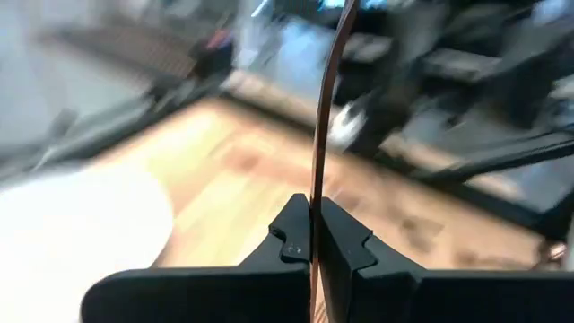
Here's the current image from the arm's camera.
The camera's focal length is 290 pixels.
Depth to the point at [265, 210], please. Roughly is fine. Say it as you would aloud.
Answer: Forty-three centimetres
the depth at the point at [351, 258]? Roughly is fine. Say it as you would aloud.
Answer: Six centimetres
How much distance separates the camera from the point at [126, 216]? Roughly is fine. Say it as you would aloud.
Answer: Thirty-five centimetres
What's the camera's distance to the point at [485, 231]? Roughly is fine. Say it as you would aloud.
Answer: Fifty-one centimetres
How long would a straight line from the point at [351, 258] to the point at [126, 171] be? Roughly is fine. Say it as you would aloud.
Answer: Forty-four centimetres
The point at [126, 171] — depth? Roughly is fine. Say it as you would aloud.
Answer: Forty-three centimetres
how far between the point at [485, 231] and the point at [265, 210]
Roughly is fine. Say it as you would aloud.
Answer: Forty centimetres
